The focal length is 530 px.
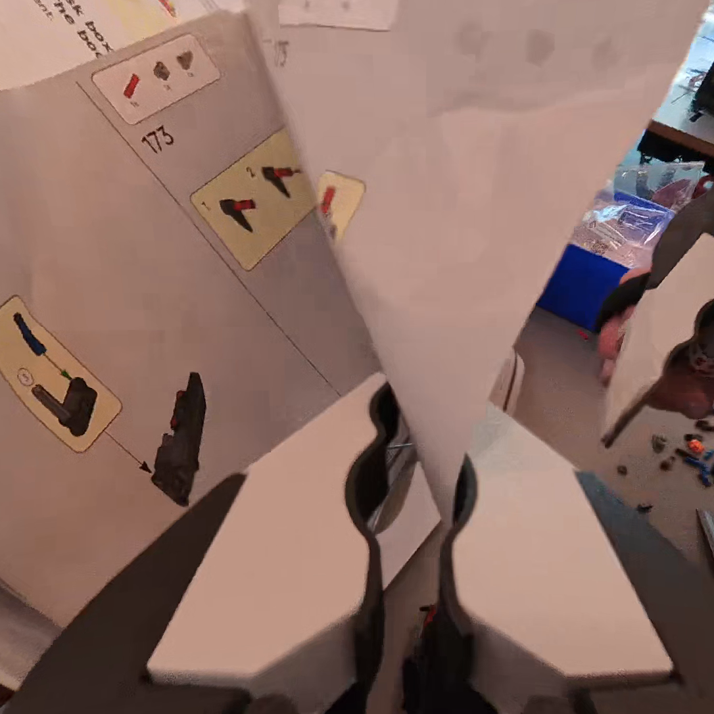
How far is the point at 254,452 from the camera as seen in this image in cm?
19.5

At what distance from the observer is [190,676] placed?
2.40 inches

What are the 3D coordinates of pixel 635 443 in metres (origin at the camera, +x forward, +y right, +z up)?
(0.526, 0.298, -0.095)

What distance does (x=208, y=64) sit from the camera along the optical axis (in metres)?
0.240

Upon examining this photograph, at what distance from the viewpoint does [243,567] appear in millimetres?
75

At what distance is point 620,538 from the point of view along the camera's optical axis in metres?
0.074

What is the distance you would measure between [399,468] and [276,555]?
184 mm

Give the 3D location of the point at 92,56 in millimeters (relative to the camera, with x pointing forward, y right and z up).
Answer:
(220, -93, 105)

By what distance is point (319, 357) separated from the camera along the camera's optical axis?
0.238 metres

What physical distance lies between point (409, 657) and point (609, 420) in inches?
10.19

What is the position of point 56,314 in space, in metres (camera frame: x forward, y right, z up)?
(0.162, -0.083, 0.009)

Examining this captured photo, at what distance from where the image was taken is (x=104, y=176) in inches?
7.51

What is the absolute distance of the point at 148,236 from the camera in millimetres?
196

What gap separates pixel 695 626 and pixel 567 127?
0.247 feet

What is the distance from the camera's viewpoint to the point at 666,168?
700 mm
